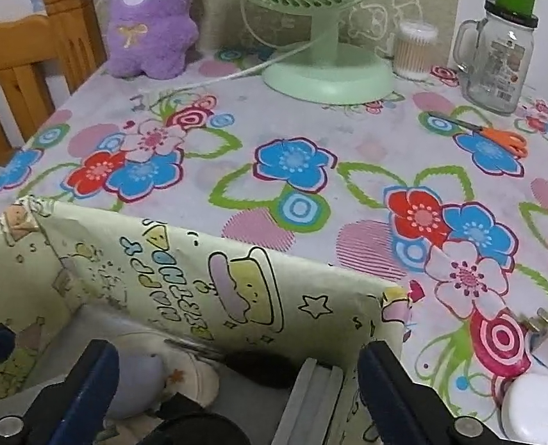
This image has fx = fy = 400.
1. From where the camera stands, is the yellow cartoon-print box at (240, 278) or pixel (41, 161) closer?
the yellow cartoon-print box at (240, 278)
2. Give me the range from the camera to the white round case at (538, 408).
17.5 cm
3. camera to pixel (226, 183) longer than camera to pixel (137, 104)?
no
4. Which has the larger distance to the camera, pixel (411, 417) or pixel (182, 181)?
pixel (182, 181)
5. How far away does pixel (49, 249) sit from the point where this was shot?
19.3 cm
